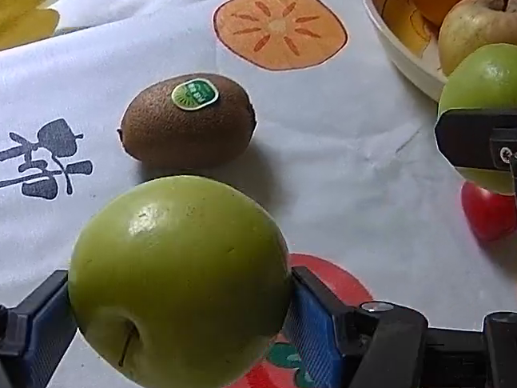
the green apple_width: 48 mm.
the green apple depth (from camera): 116 mm.
